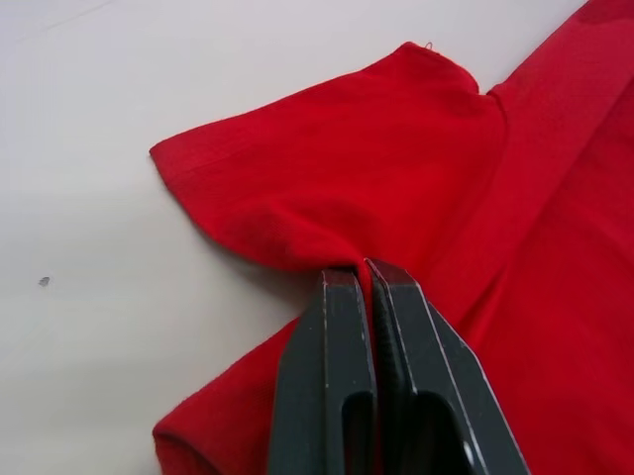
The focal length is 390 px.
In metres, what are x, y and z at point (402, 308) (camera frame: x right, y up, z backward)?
(0.015, -0.013, -0.069)

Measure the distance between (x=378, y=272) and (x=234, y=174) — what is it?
0.214 feet

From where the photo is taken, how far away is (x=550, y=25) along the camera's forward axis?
207 millimetres

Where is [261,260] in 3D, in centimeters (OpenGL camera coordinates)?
(-1.5, -0.6, -10.4)

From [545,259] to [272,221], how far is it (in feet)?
0.261

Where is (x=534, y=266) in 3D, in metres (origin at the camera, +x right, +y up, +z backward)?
(0.062, -0.008, -0.111)

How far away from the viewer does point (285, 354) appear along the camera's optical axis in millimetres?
63

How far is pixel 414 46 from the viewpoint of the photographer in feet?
0.535

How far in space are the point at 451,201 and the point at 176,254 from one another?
85 mm

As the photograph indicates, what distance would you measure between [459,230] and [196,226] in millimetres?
79

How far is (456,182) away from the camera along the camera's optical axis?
12.6cm

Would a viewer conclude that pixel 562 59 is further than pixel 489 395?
Yes

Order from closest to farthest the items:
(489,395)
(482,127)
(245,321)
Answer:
(489,395), (245,321), (482,127)

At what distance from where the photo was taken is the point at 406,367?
6.0 centimetres

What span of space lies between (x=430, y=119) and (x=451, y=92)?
17 mm

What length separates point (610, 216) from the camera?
4.80 inches

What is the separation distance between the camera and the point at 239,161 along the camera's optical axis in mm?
128

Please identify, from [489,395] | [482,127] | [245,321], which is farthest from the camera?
[482,127]

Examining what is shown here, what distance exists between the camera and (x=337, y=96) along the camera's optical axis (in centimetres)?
15.1

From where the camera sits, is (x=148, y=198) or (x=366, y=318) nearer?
(x=366, y=318)

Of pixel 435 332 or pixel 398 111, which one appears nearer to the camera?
pixel 435 332

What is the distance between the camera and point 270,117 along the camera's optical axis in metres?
0.142

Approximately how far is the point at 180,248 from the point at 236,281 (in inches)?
0.87
